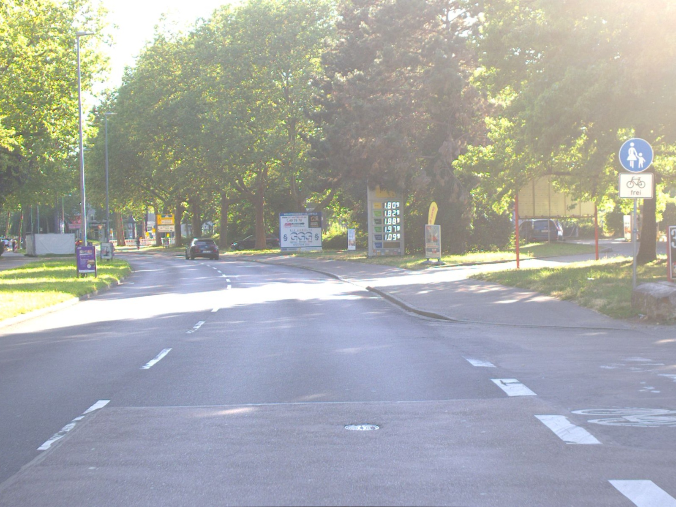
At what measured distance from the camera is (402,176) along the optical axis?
2815 inches

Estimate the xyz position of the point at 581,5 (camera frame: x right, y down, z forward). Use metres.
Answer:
(5.20, -5.27, 30.89)

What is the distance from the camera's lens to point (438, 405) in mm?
12782

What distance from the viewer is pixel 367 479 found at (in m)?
9.01

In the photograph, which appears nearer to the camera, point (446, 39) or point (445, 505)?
point (445, 505)

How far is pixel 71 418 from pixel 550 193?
34.9 m

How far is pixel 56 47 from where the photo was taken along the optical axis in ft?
233

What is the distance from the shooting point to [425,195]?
71.9 metres

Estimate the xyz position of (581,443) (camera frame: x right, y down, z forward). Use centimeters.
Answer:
(174, 134, 1031)

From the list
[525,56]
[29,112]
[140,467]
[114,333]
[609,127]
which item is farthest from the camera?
[29,112]

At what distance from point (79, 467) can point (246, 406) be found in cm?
339

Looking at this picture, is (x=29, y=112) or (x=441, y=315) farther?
(x=29, y=112)

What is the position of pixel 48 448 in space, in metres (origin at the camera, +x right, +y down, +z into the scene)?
(-2.12, 1.42, 10.61)

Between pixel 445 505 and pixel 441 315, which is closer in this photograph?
pixel 445 505

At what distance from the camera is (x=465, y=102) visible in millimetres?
62416

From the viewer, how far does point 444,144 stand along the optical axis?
65446 millimetres

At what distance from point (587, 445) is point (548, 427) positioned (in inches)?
35.8

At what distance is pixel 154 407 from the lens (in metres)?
13.0

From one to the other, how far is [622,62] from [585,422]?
24.8m

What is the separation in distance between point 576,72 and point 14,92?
1511 inches

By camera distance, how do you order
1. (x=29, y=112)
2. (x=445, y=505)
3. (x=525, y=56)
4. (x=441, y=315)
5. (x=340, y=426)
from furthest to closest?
(x=29, y=112) → (x=525, y=56) → (x=441, y=315) → (x=340, y=426) → (x=445, y=505)

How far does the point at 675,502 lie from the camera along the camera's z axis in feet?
26.8

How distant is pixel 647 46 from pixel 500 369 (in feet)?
58.6
